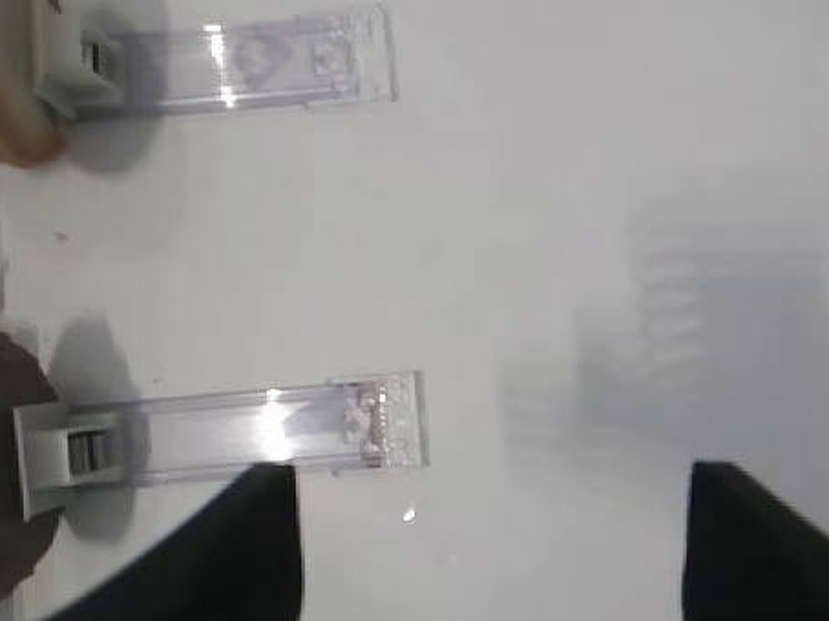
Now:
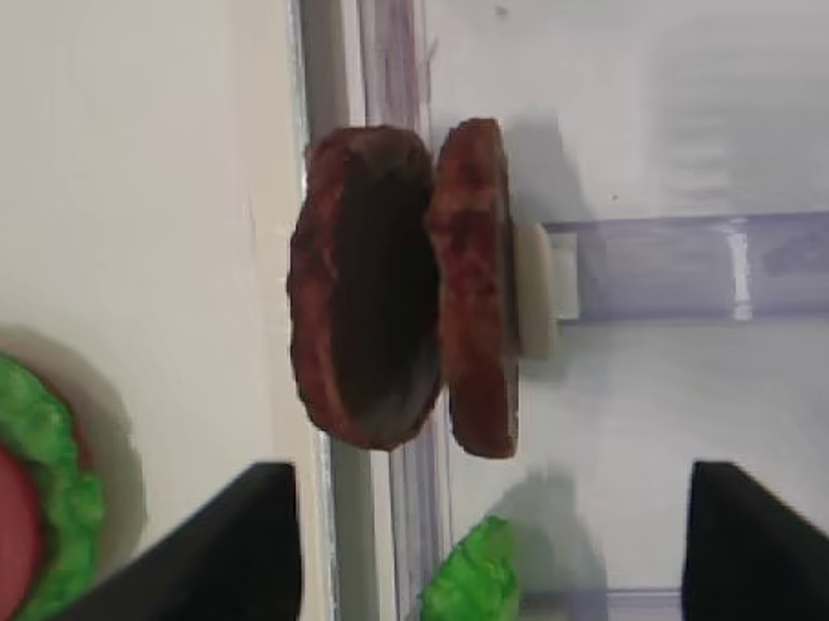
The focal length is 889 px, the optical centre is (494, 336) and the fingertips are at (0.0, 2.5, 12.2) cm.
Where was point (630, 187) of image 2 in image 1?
[169, 372]
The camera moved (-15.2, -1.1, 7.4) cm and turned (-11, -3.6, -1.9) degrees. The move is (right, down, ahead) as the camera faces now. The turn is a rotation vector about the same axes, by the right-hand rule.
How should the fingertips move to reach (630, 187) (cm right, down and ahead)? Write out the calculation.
Match in image 1: (169, 372)
Lens distortion: small
With the camera's turn undone = (169, 372) rotated by (11, 3.6, 1.9) degrees = (230, 191)
Parallax in x = 230 - 630 = -400 px
Pixels from centre = 230 - 494 = -264 px
Depth = (focal length * move right - pixels from centre * move ahead) / parallax = (889 * (-15.2) - (-264) * 7.4) / (-400) = (-13512.8 - (-1953.6)) / (-400) = -11559.2 / (-400) = 28.9 cm
Right of the camera = (x - centre x) * depth / focal length = (630 - 494) * 28.9 / 889 = 4.4 cm
Down from the camera = (y - centre y) * depth / focal length = (187 - 336) * 28.9 / 889 = -4.8 cm
From the fingertips = (right, down, depth) - fingertips = (4.4, -4.8, 28.9) - (0.0, 2.5, 12.2) = (4.4, -7.3, 16.7) cm
Between the fingers? no
